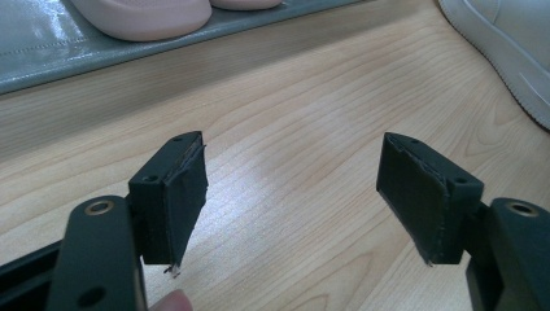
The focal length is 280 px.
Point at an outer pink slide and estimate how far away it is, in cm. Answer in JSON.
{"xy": [132, 20], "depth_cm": 17.9}
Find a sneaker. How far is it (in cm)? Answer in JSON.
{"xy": [502, 25], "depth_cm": 31.8}
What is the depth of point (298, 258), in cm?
15.8
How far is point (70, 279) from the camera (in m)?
0.051
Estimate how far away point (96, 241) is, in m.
0.060
